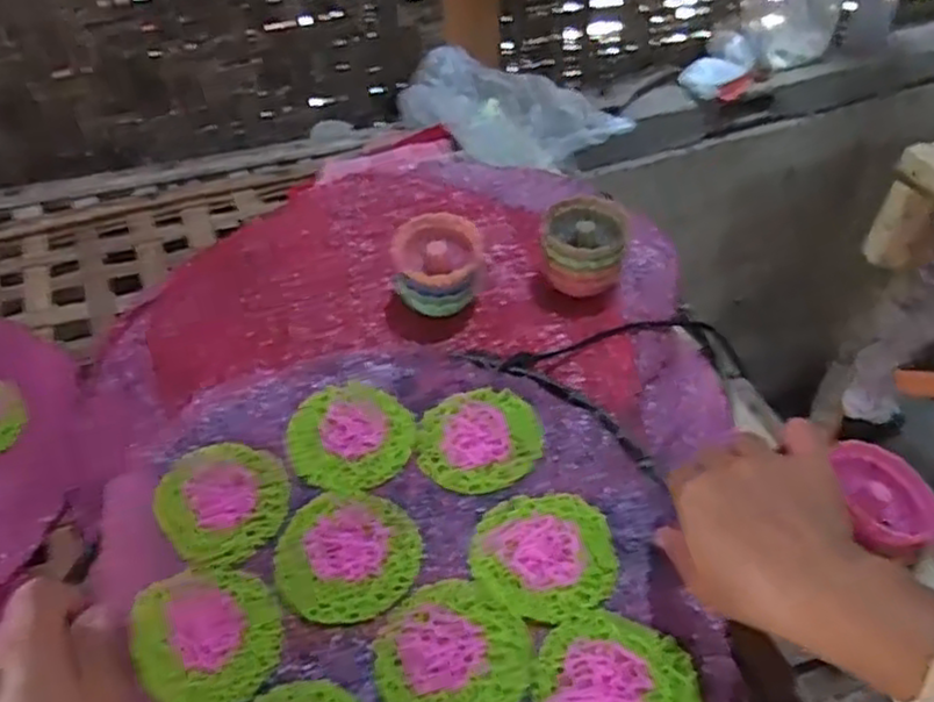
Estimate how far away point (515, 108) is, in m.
0.726
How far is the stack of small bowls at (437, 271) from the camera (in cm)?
57.7
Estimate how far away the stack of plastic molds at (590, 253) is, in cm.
58.5
